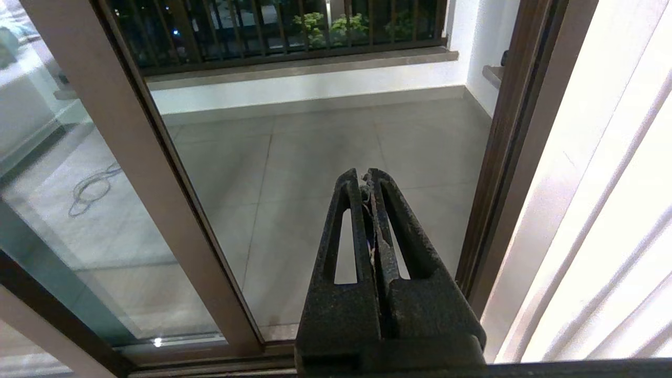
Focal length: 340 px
Let me check the distance from pixel (116,313) to the balcony floor at (325,151).
Approximately 47.3 inches
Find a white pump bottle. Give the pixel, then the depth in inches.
I don't see any white pump bottle in this image.
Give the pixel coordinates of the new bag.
No new bag in view, so I can't say.
